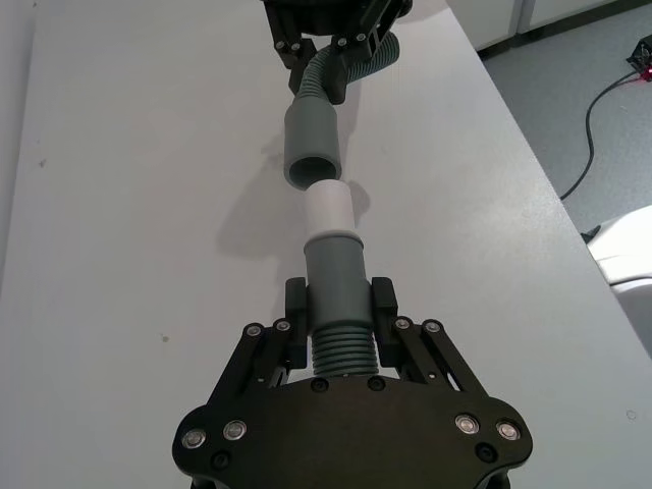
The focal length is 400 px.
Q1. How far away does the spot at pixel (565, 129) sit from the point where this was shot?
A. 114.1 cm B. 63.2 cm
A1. A

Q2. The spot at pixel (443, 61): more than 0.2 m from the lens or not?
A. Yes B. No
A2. A

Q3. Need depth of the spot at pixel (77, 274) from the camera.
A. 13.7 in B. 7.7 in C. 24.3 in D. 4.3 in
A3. A

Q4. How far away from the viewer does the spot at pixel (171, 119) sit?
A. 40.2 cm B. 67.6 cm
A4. A

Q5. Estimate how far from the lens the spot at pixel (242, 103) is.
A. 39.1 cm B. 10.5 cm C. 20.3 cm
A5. A

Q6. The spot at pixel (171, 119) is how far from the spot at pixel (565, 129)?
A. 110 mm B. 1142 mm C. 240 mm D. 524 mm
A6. B

